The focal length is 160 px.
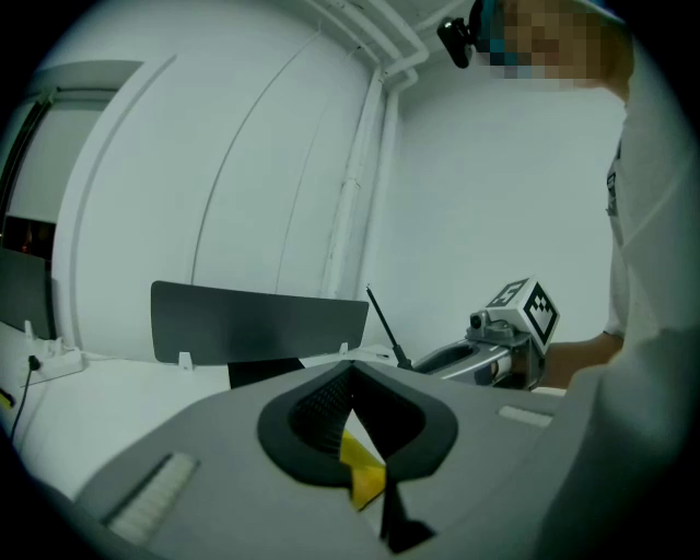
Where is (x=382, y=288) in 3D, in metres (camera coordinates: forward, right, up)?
(0.953, 0.186, -0.051)

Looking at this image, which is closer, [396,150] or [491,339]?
[491,339]

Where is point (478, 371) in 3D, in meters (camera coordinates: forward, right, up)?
(0.120, 0.120, -0.086)

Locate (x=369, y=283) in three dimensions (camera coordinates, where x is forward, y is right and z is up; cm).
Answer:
(82.1, 9.4, -2.2)

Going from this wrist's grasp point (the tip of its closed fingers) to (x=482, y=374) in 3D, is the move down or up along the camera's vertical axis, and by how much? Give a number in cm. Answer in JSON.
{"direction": "down", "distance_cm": 3.7}

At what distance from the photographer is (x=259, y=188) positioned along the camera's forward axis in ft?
1.71

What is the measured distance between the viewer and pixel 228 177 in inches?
17.34

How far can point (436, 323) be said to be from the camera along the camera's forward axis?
28.66 inches

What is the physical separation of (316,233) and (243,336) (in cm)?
49.5

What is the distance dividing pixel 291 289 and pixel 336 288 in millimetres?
187

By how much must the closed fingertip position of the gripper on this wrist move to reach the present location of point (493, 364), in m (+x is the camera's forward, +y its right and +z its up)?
(0.010, 0.131, -0.030)

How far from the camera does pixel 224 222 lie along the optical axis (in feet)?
1.52

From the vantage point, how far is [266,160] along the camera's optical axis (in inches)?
20.18

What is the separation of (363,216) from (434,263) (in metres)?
0.45

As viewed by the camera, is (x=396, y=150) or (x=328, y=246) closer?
(x=328, y=246)

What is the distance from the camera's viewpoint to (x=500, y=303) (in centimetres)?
15.8

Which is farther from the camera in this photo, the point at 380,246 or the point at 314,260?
the point at 380,246

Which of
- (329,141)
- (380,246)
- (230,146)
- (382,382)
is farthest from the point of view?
(380,246)

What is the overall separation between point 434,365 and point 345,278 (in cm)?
68.1

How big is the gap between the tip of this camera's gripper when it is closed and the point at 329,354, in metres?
0.64

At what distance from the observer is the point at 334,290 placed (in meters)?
0.68

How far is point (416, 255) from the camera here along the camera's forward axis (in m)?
0.84

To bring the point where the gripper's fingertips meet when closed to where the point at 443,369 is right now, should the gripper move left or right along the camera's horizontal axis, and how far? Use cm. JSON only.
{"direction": "right", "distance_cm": 8.3}

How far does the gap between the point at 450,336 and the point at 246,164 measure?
43.50 inches

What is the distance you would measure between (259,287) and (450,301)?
0.82 m

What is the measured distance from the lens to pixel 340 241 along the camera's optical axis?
26.80 inches

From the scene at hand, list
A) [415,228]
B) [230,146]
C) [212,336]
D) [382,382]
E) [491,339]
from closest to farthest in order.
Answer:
[382,382], [491,339], [212,336], [230,146], [415,228]
